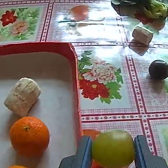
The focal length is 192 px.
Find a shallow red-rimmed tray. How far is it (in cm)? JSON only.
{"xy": [72, 61], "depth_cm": 21.8}
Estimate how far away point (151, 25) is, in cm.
32.2
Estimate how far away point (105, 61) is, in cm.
25.3
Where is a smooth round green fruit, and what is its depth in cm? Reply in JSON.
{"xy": [112, 149], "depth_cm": 10.8}
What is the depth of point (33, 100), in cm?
18.6
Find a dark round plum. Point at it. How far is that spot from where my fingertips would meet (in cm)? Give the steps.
Where the fingertips would meet: pixel (111, 141), depth ≈ 13.1 cm
Dark round plum: pixel (159, 69), depth ≈ 23.2 cm
Ahead = object depth − fingertip depth = 23.2 − 13.1 = 10.1 cm
Right of the fingertips ≈ 5.8 cm
Down from the fingertips ≈ -6.3 cm
Total distance = √(ahead² + right² + down²) = √(10.1² + 5.8² + (-6.3)²) = 13.2 cm
